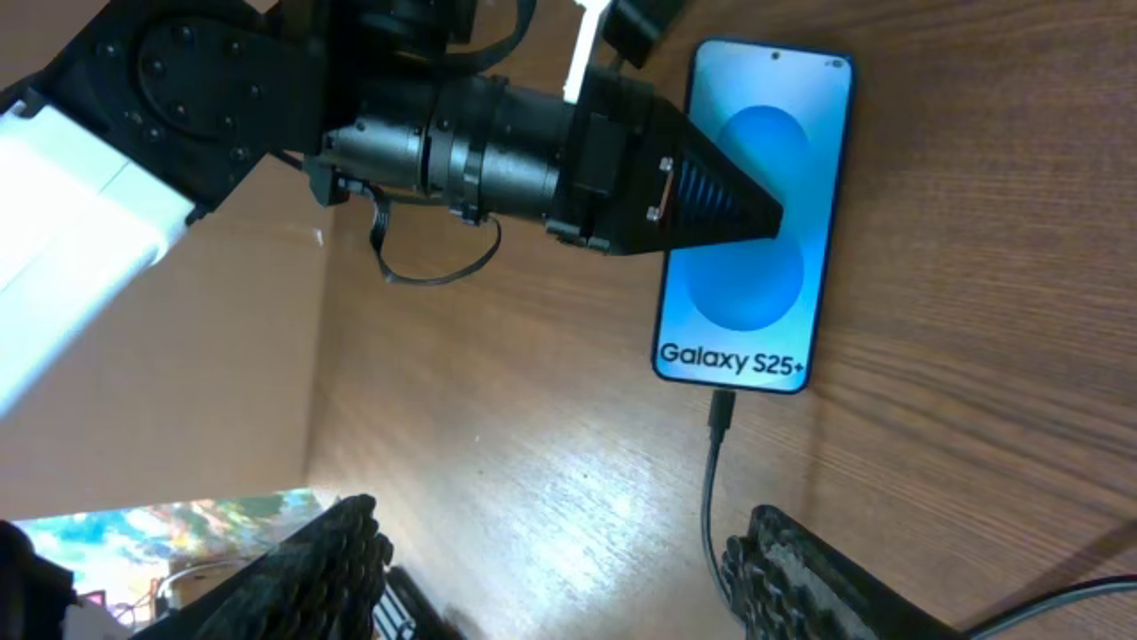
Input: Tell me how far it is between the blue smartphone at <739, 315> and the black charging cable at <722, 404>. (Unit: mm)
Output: ~58 millimetres
